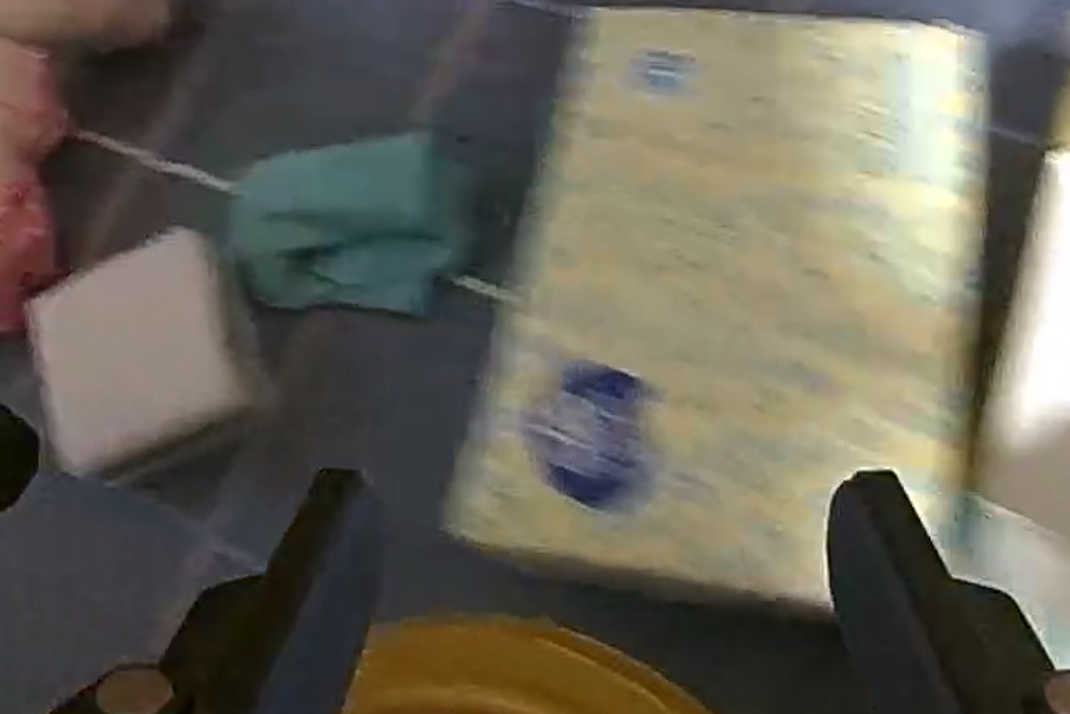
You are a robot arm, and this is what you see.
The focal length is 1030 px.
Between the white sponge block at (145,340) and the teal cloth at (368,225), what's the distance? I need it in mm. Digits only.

67

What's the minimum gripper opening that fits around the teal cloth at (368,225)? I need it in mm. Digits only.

44

